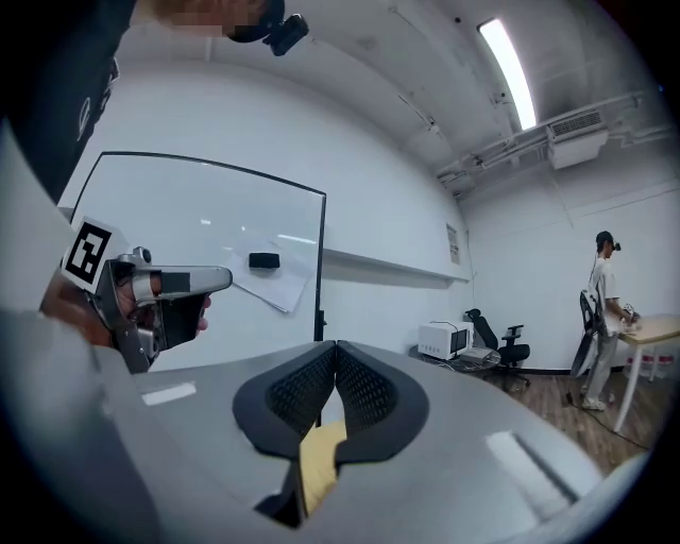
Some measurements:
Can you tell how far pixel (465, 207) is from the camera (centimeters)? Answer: 247.4 cm
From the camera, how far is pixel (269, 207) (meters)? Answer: 0.621 m
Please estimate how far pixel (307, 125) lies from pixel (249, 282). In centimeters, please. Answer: 123.7 cm
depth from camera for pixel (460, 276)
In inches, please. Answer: 79.2 in
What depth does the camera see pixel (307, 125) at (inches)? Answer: 39.0 in
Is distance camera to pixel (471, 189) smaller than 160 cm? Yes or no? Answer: no
